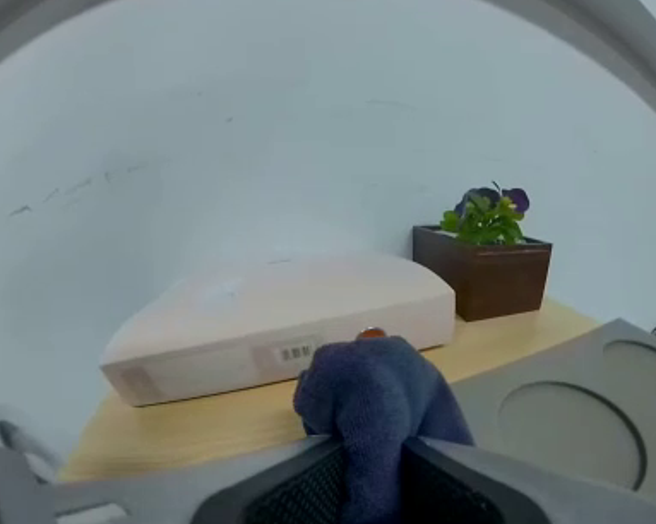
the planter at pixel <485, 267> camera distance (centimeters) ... 26.7
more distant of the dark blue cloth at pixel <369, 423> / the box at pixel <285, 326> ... box
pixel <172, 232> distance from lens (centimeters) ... 41.3
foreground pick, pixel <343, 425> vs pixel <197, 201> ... pixel <343, 425>
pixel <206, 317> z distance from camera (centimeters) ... 23.2
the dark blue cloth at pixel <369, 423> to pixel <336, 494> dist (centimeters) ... 3.2
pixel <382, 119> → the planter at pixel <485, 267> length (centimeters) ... 29.9
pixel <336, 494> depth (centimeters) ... 7.6
